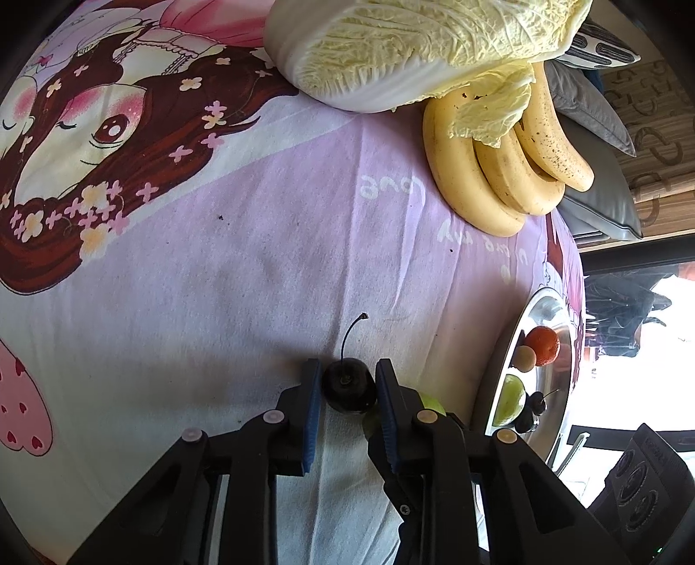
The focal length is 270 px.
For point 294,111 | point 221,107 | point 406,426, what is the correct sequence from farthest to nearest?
1. point 294,111
2. point 221,107
3. point 406,426

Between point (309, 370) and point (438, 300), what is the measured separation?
9.7 centimetres

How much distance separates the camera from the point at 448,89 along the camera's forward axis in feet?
0.314

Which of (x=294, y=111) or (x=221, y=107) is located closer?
(x=221, y=107)

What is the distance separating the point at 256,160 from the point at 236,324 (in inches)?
3.08

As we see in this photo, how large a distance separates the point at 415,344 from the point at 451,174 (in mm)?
114

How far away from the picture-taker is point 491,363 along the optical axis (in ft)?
0.606

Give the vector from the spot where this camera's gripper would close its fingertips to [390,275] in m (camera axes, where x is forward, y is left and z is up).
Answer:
(0.015, -0.025, 0.048)

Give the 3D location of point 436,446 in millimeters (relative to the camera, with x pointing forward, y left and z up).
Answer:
(64, -26, -42)

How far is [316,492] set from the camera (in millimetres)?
115

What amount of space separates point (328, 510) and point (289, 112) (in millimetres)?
227

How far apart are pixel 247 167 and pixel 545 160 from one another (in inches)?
7.97

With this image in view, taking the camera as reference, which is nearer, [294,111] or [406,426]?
[406,426]

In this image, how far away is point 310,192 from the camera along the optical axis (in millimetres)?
125

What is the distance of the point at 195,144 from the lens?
97 millimetres

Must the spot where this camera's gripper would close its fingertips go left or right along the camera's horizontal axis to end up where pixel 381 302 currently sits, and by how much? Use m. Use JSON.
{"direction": "right", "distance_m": 0.019}

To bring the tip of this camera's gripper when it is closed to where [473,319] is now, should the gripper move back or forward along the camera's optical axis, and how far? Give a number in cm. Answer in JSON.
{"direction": "forward", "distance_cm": 5.1}

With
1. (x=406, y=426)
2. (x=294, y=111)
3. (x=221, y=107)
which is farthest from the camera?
(x=294, y=111)

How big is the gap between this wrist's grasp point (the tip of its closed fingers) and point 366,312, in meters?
0.030

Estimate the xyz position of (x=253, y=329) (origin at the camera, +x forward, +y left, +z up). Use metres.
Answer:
(0.108, 0.040, -0.013)

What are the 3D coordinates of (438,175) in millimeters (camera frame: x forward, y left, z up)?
(160, -63, 84)

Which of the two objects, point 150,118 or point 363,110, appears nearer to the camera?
point 150,118

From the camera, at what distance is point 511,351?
0.159 m

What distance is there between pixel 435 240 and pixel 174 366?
0.542ft

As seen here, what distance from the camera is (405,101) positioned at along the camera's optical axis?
116mm

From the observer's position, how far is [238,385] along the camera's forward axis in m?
0.104

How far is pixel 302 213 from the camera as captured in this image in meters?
0.122
